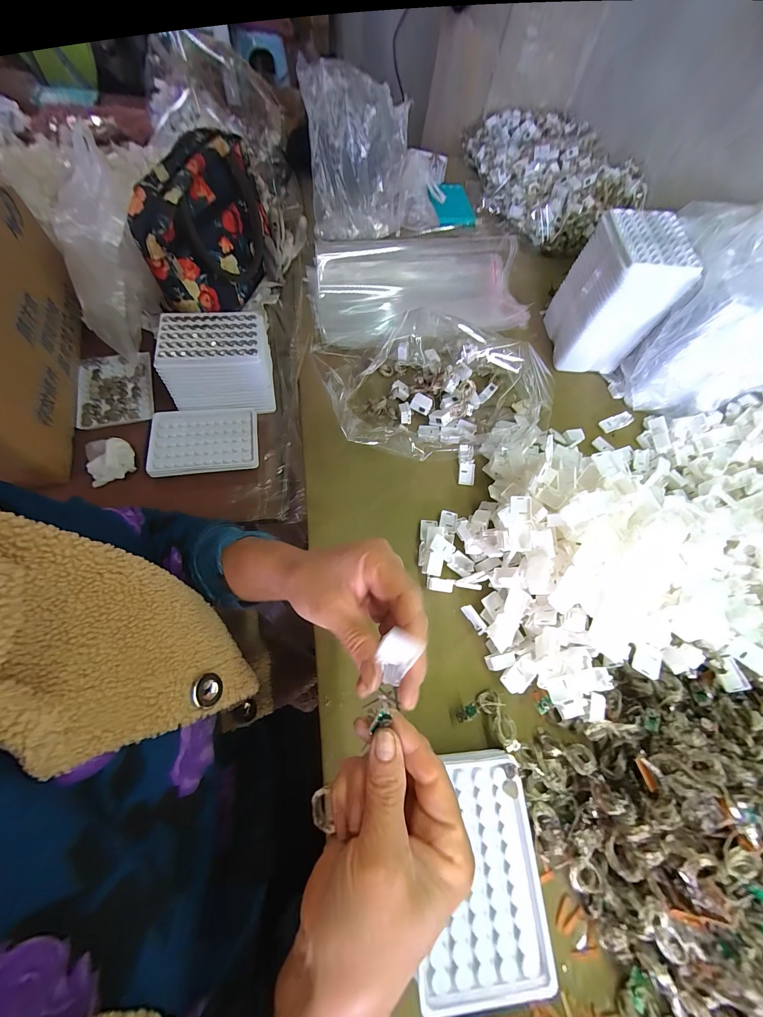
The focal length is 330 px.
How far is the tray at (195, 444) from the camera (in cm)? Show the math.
Opposite edges: (148, 445), (258, 441)
Real size ≈ 14.5 cm
Size in the image = √((258 − 148)² + (445 − 441)²) = 110 px
Distance from the camera = focal length × real size ÷ size in the image = 330 × 14.5 ÷ 110 = 43.5 cm
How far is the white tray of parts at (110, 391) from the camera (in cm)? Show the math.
Opposite edges: (77, 394), (153, 394)
Real size ≈ 10.7 cm
Size in the image = 153 − 77 = 76 px
Distance from the camera = focal length × real size ÷ size in the image = 330 × 10.7 ÷ 76 = 46.5 cm
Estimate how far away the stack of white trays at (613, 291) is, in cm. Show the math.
Opposite edges: (682, 224), (553, 363)
Real size ≈ 27.0 cm
Size in the image = √((682 − 553)² + (363 − 224)²) = 190 px
Distance from the camera = focal length × real size ÷ size in the image = 330 × 27.0 ÷ 190 = 46.9 cm
